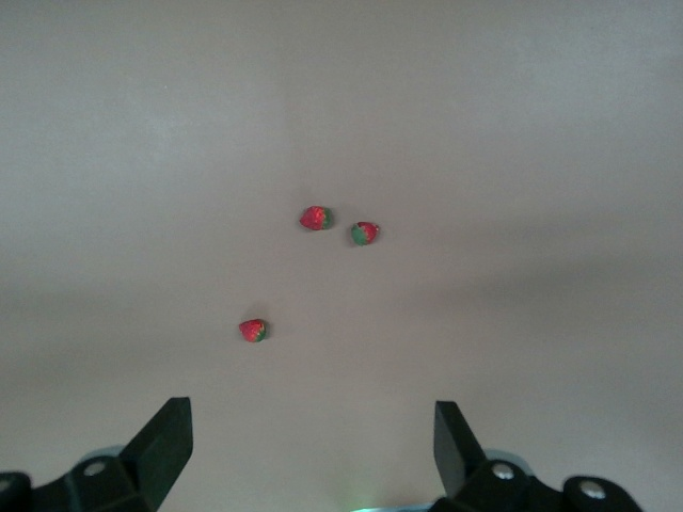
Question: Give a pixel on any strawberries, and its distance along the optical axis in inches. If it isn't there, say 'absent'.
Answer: (317, 218), 20.9 in

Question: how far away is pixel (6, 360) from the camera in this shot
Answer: 24.0 in.

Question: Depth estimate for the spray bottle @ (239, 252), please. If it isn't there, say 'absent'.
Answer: absent

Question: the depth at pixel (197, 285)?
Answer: 22.9 in.

